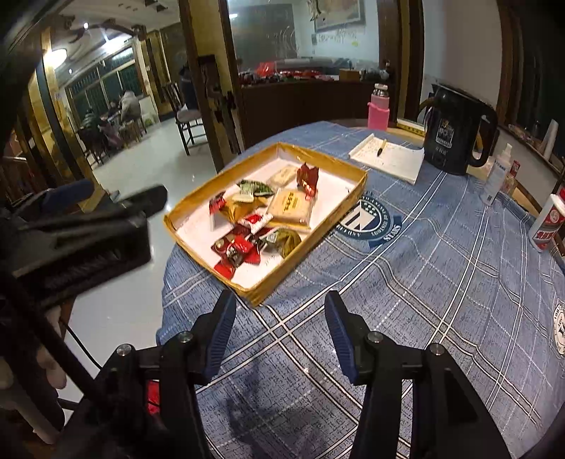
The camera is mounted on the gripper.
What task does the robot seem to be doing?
It seems to be picking up or sorting wrapped snacks at a table.
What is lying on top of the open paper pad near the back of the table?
A pen
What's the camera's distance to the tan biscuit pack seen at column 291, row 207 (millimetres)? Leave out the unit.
348
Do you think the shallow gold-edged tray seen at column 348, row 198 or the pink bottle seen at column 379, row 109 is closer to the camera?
shallow gold-edged tray
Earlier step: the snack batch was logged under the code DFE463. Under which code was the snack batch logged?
DFE463
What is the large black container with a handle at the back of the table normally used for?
It looks like a jug or kettle, normally used for holding and pouring liquids.
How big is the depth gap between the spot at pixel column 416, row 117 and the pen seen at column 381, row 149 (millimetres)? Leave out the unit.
939
